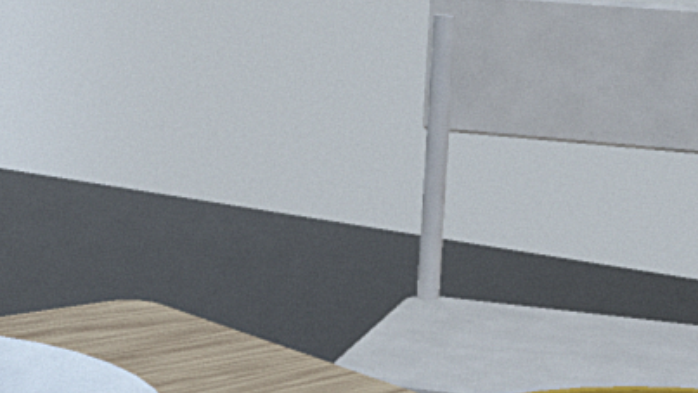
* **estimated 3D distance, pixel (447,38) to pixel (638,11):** 0.2 metres
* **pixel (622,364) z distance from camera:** 2.4 metres
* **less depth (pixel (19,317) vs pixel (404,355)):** pixel (19,317)
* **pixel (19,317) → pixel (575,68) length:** 2.0 metres
